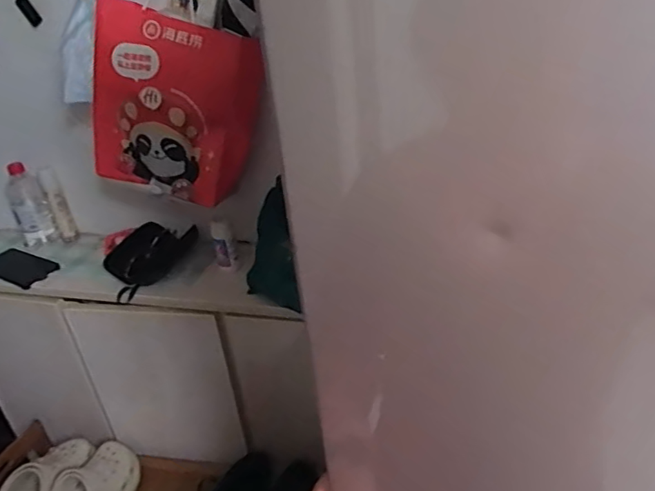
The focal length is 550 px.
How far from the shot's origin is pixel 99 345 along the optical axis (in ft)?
3.46

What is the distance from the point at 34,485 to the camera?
3.239ft

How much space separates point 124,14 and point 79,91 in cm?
15.1

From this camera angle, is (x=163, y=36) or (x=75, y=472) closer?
(x=163, y=36)

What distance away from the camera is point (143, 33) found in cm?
75.6

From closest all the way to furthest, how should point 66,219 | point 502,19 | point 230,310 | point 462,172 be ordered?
point 502,19 → point 462,172 → point 230,310 → point 66,219

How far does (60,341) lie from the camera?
102.7 centimetres

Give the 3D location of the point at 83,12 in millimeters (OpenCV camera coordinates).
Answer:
(-346, -332, 797)

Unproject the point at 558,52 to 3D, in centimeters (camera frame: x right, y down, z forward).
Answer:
(22.8, -19.0, 52.7)

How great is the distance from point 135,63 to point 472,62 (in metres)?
0.48

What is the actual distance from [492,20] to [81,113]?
0.72 metres

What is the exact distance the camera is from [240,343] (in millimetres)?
924

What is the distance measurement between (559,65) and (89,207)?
2.656 ft

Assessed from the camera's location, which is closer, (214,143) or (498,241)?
(498,241)

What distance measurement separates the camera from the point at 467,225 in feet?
2.04

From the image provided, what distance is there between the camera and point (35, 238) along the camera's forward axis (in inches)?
40.88

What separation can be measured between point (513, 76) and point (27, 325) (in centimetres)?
89.3

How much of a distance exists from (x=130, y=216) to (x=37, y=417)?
0.45 meters

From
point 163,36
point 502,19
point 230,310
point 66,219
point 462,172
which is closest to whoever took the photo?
point 502,19

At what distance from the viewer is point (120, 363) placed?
1088mm

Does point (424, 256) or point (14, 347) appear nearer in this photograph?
point (424, 256)

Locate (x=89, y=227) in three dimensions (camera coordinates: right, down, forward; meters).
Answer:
(-0.437, -0.033, 1.040)

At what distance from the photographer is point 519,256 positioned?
0.65 m
